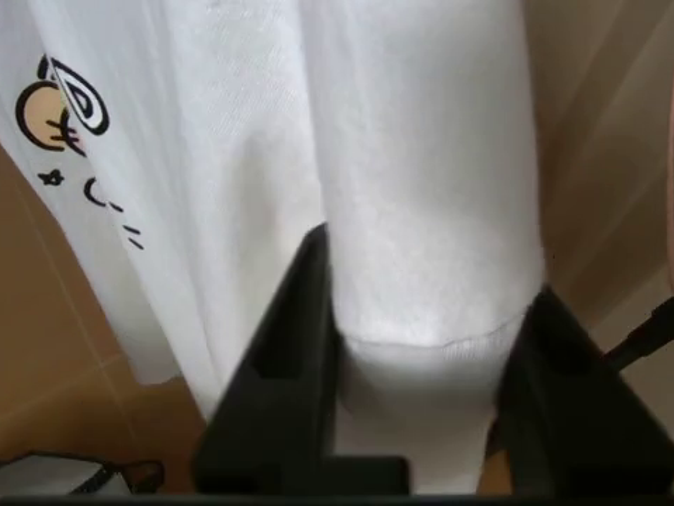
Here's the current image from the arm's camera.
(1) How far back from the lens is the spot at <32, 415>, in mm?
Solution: 1013 millimetres
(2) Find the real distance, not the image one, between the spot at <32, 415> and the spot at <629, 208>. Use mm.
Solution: 1236 millimetres
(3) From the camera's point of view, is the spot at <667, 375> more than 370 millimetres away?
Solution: yes
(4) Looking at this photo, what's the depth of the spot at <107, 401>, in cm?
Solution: 104.5 centimetres
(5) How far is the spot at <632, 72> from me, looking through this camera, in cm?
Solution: 59.0 centimetres
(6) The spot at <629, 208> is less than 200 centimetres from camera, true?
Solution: yes
